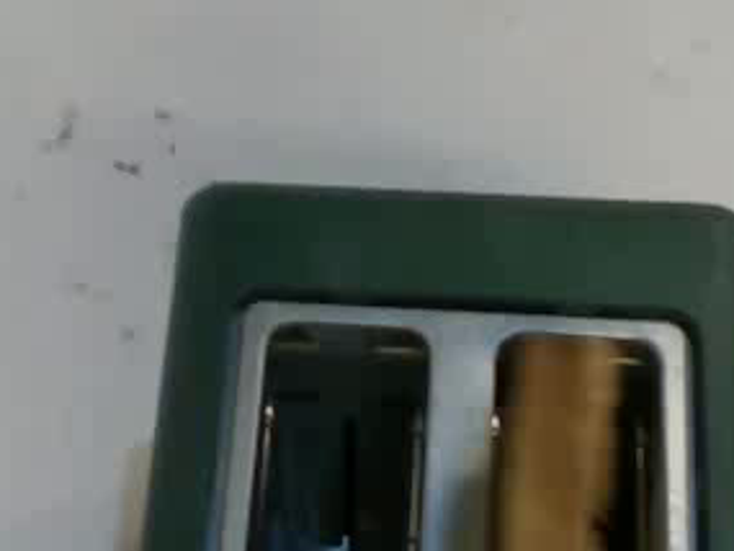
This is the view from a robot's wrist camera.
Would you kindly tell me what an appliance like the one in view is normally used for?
It is normally used for browning slices of bread.
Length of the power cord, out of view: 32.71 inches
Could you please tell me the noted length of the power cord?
32.71 inches
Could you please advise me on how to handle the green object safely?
Please hold it by its outer casing and keep clear of the slots, as they may be hot.
From the camera, how far is the toaster at (464, 243), in millimetres?
329
For my depth test, please say which of point (714, 377) and point (544, 127) is the farther object.
point (544, 127)
Which has the lower depth value, point (701, 3) or point (518, 320)?
point (518, 320)
Give the depth of point (691, 372) relative to the camera. I need it in millimetres.
317
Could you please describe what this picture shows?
A dark green toaster with a silver top panel sits on a pale, speckled surface, with something brown like bread in its right slot and nothing apparent in the left one.
